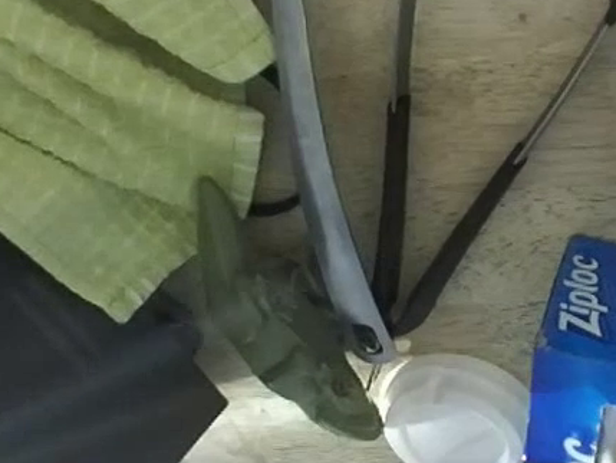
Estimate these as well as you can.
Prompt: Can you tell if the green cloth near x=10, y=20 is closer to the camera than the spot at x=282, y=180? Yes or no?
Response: yes

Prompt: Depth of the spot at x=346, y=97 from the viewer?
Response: roughly 474 millimeters

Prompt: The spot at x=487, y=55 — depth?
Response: roughly 434 millimeters

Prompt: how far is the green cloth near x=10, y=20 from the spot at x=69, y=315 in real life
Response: roughly 155 millimeters

